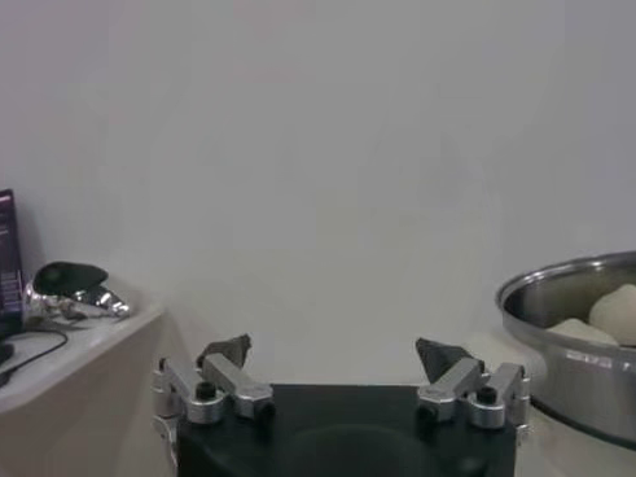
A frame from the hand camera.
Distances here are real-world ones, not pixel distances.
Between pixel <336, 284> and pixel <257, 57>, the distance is 40.8 cm.
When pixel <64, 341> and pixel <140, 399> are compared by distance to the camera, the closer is pixel <64, 341>.
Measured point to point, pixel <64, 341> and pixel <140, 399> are 25.0 cm apart.
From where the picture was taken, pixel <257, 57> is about 71.5 cm away.
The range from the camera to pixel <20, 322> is 76.4 cm.
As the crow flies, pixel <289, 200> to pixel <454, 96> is 31.8 cm.
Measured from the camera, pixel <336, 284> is 75.0 cm away.
